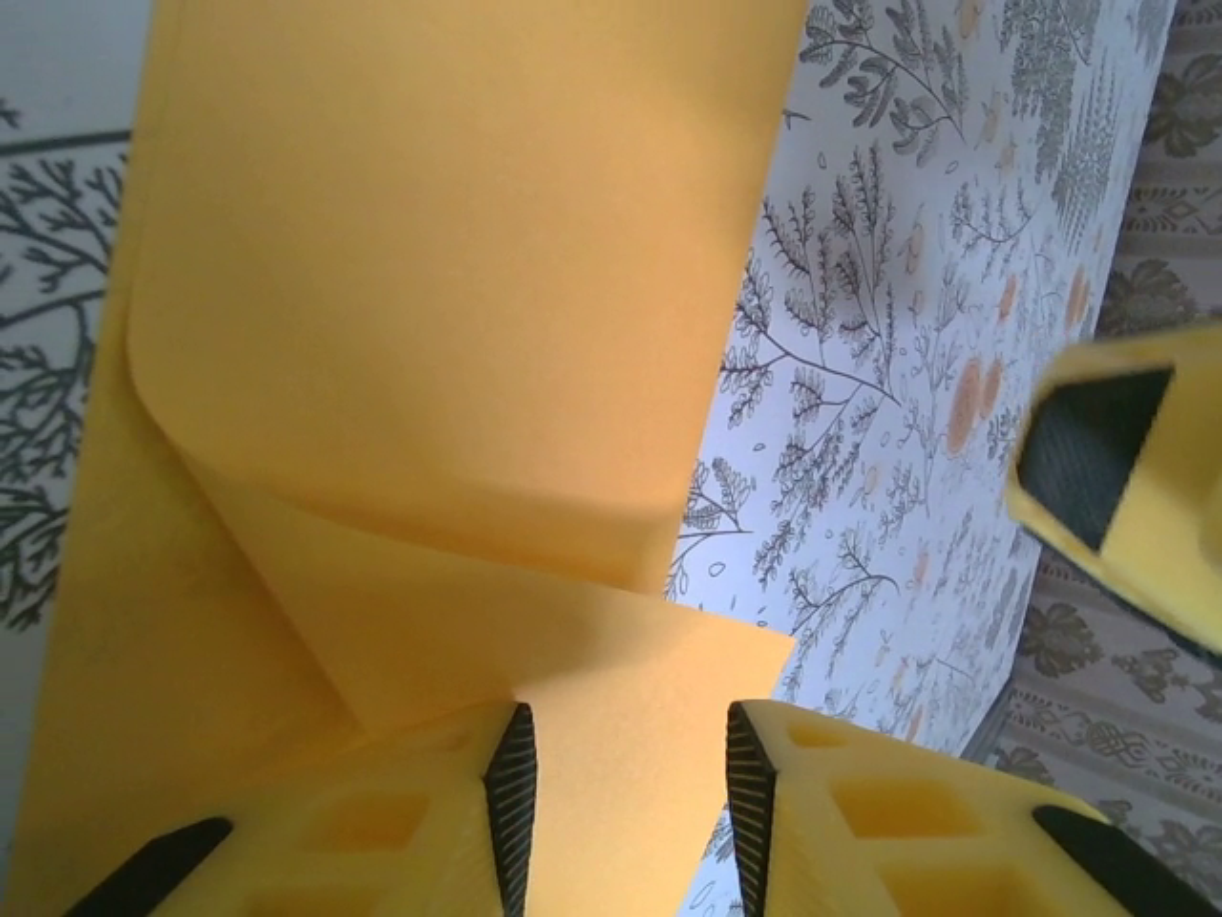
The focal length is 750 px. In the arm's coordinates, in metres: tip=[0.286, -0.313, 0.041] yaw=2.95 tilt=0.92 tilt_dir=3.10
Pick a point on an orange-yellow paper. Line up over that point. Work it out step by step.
Orange-yellow paper: at (430, 249)
Where the gripper would land: (505, 669)
Offset right in the picture ~ -0.005 m
Offset up in the picture ~ 0.059 m
Picture right, in the arm's axes = (cos(yaw), sin(yaw)) = (cos(2.95), sin(2.95)) = (-0.982, 0.190)
Picture up, in the arm's axes = (-sin(yaw), cos(yaw)) = (-0.190, -0.982)
Move = offset right * picture right + offset up * picture up = -0.005 * (-0.982, 0.190) + 0.059 * (-0.190, -0.982) = (-0.006, -0.059) m
Goal = tip + move = (0.286, -0.313) + (-0.006, -0.059) = (0.280, -0.372) m
Distance to move = sqrt((-0.006)**2 + (-0.059)**2) = 0.059 m
Already lined up (within 0.02 m)? 0.059 >= 0.02, so no
